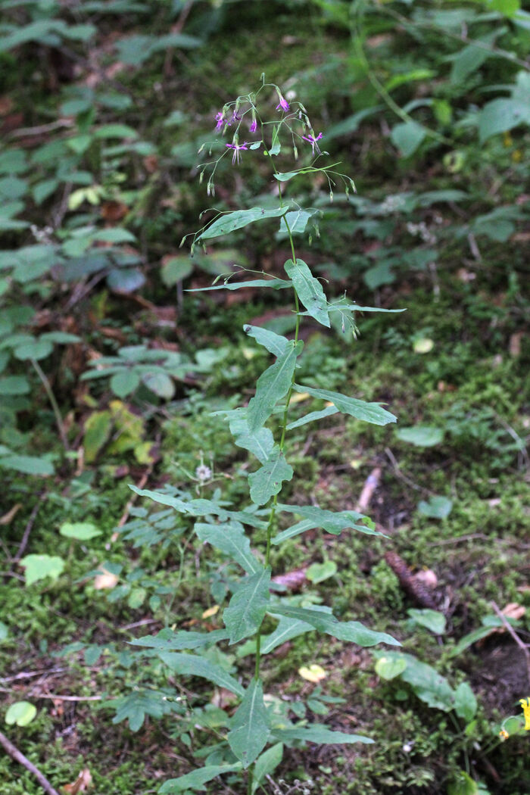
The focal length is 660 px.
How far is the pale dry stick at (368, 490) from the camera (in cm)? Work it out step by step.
Opposite edges: (378, 467), (359, 512)
True size ≈ 20.2 cm
Apparent size = √((378 - 359)² + (512 - 467)²) = 49 px
Distance = focal length · true size / apparent size = 660 · 20.2 / 49 = 272.1 cm
